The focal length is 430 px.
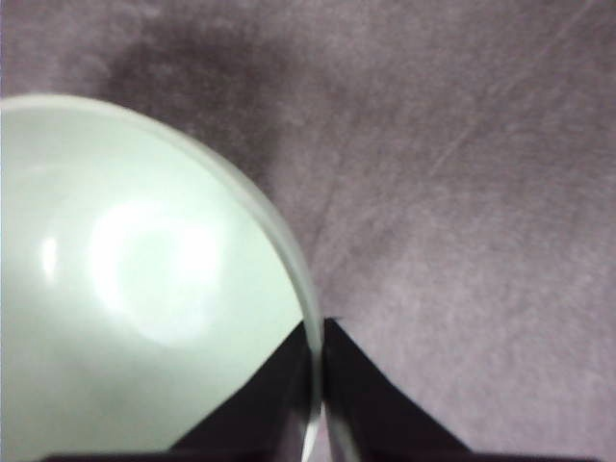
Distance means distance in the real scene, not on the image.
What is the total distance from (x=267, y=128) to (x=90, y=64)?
6.8 cm

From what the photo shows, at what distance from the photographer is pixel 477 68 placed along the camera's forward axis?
0.152 meters

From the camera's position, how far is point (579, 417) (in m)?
0.179

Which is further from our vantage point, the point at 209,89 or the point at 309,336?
the point at 209,89

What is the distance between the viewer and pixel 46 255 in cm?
15.1

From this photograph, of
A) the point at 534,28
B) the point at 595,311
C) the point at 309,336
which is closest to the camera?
the point at 309,336

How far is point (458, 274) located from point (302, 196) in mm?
67

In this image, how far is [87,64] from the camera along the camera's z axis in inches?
6.27

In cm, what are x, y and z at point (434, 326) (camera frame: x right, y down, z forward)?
(4.7, 3.9, 17.4)

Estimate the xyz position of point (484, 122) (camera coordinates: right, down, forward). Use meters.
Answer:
(0.060, -0.038, 0.156)

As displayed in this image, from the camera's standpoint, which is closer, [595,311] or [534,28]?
[534,28]

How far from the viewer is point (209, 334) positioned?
0.161 meters

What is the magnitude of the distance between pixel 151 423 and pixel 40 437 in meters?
0.034

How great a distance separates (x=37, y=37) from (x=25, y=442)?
0.457 ft

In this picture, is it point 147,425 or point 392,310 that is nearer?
point 147,425

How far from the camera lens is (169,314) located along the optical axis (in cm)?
16.4

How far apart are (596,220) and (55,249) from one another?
0.636ft

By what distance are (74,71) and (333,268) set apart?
0.395 feet

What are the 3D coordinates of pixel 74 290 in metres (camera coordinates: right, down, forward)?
(-0.087, 0.022, 0.158)

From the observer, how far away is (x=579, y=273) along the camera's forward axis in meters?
0.166

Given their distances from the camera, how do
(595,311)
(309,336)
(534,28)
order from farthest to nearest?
(595,311), (534,28), (309,336)

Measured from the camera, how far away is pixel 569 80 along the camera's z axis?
0.495ft

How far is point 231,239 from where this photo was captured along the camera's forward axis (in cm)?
15.1
